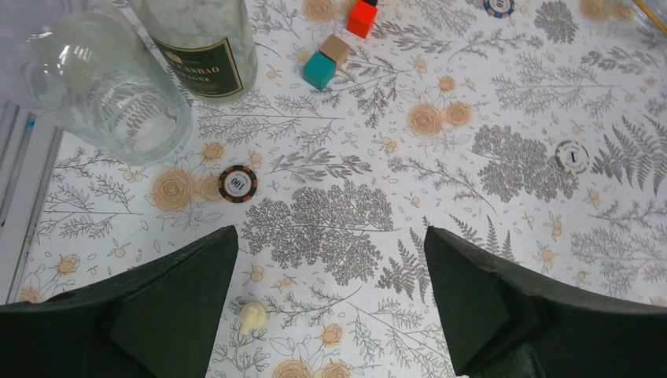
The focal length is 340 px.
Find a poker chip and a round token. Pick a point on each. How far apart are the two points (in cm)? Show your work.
Poker chip: at (237, 183), depth ≈ 34.5 cm
Round token: at (573, 157), depth ≈ 38.7 cm
Offset across the image ≈ 37.6 cm
Depth offset = 38.7 - 34.5 = 4.2 cm
Total distance = √(offset across the image² + depth offset²) = √(37.6² + 4.2²) = 37.8 cm
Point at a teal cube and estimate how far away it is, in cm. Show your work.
Position in the image: (320, 66)
Edges: (310, 83), (327, 58)
Span in pixels = √((327 - 310)² + (83 - 58)²) = 30 px
Physical span ≈ 3.2 cm
Depth = focal length · physical span / span in pixels = 340 · 3.2 / 30 = 36.3 cm
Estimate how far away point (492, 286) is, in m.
0.09
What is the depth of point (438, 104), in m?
0.39
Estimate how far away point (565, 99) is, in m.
0.40
